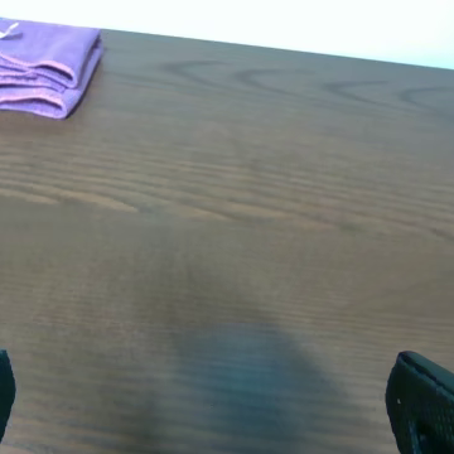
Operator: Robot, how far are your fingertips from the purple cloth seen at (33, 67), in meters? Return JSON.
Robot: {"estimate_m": 0.369}
